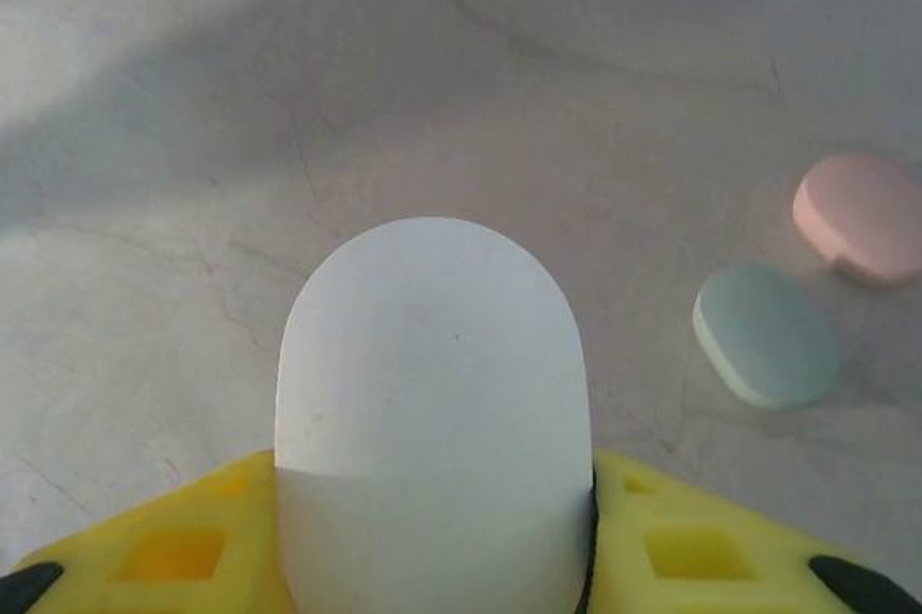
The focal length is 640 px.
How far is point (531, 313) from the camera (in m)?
0.081
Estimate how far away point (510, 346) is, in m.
0.079
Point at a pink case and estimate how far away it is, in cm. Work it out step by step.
Location: (870, 219)
Opposite edges: (832, 264), (909, 180)
Span in the image = √((909 - 832)² + (264 - 180)²) = 114 px
Real span ≈ 4.6 cm
Distance = focal length · real span / span in the image = 640 · 4.6 / 114 = 25.8 cm
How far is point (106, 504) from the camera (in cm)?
29.2
